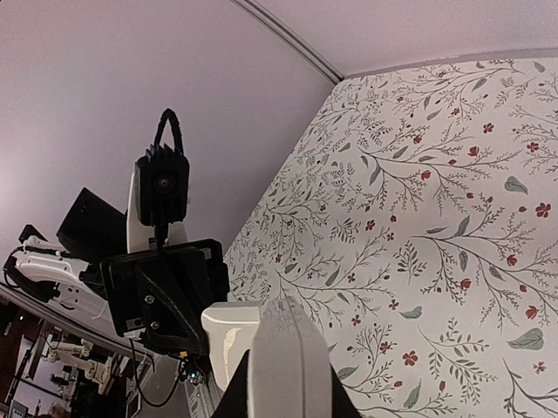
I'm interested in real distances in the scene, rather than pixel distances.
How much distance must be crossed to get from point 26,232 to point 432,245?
59.0 centimetres

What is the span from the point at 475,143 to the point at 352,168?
22.8 centimetres

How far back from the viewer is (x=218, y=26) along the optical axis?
0.660 metres

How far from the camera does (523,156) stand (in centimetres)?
25.1

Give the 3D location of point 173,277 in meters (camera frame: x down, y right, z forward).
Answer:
(0.045, -0.069, 0.181)

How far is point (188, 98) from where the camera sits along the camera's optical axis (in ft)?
2.233

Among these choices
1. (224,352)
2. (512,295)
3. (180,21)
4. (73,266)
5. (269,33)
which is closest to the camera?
(224,352)

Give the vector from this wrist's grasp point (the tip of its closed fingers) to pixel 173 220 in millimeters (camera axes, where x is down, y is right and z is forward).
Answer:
(-44, -79, 112)

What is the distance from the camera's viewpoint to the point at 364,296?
35.2cm

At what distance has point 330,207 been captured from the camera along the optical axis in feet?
1.651

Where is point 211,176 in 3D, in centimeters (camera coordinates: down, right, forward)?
(-8.2, -17.7, 74.8)

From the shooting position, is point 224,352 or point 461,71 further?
point 461,71

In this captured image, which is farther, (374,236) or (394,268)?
(374,236)

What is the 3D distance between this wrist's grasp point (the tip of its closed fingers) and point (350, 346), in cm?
27.1

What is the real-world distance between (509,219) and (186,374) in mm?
664

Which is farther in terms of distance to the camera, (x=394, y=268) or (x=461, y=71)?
(x=461, y=71)

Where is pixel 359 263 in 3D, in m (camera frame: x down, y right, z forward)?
(0.074, 0.106, 0.387)

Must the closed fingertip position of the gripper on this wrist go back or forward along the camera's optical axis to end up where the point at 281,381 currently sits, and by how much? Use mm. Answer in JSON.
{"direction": "back", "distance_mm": 30}

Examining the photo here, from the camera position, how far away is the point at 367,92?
600 mm

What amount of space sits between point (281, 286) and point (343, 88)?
51.4 cm

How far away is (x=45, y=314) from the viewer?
0.626m

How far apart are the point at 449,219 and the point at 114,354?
5.059ft

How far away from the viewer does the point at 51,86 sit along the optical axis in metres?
0.533

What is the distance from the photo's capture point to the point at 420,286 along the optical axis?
0.294 meters

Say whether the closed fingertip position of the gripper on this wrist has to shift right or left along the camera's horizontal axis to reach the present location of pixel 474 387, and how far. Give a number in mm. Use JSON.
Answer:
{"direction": "right", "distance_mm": 169}

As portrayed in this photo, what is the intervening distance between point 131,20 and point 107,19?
0.062m

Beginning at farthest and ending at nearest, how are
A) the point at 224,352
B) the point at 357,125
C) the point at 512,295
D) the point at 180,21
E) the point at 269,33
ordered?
1. the point at 269,33
2. the point at 180,21
3. the point at 357,125
4. the point at 512,295
5. the point at 224,352
